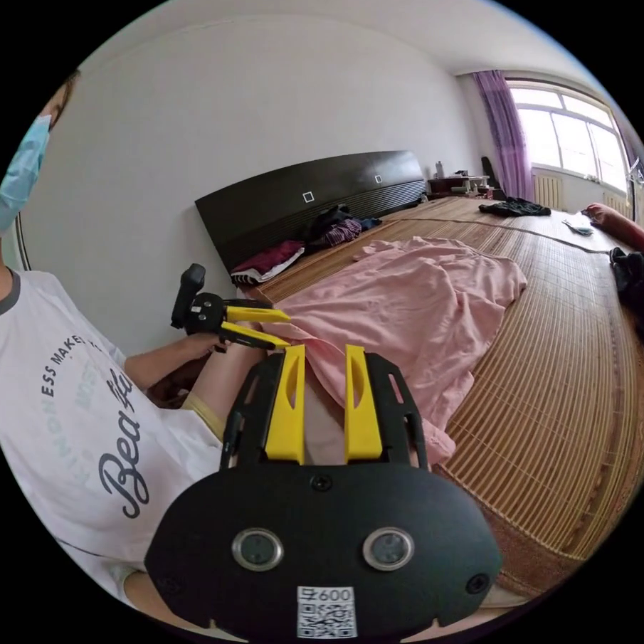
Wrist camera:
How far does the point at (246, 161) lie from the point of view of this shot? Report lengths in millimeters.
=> About 1582 mm.
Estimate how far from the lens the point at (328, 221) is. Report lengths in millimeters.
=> About 1641 mm.
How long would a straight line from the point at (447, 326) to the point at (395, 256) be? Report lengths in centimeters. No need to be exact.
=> About 61 cm.
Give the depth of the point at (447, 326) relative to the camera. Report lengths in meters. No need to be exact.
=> About 0.50 m.
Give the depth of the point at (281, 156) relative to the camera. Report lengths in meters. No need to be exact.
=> About 1.71 m.
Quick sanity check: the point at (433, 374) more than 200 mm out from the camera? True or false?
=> True.
